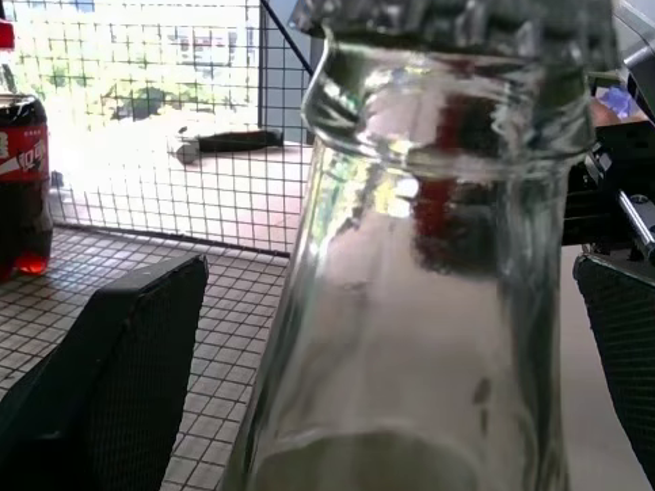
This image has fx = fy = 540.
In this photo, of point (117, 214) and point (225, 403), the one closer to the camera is point (225, 403).
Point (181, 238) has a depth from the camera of 41.9 cm.
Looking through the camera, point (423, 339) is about 6.7 cm away.
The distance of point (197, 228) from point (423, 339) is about 38.2 cm.
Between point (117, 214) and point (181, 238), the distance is 7.4 cm.
